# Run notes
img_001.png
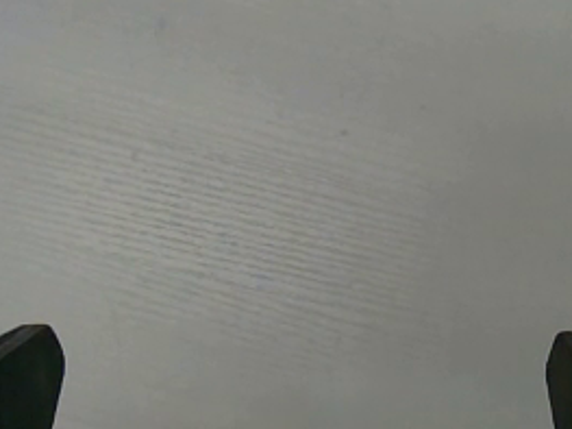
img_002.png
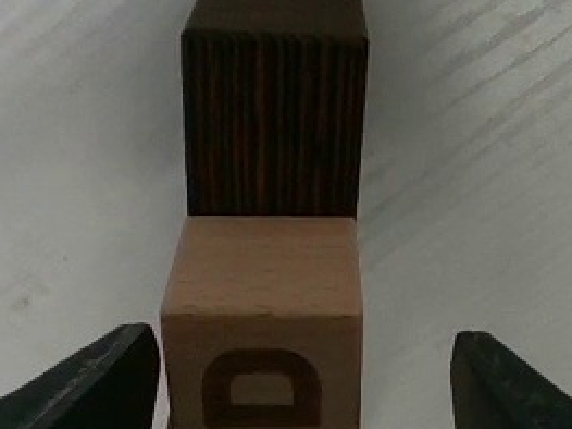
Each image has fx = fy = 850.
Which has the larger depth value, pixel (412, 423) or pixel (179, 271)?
Pixel (412, 423).

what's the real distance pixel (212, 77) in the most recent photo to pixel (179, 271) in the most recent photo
I'd say 3.1 cm.

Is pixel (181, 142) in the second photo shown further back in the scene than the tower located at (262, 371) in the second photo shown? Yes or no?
yes

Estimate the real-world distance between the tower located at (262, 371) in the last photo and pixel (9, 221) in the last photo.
Best guess: 8.2 cm.

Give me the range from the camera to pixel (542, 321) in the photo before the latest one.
30.7 cm or so.

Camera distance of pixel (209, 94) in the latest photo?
The depth is 13.8 cm.

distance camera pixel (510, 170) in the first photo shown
It's about 31.4 cm away.

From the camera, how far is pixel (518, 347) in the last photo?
That's 19.6 cm.

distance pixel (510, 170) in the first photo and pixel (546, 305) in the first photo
I get 5.2 cm.

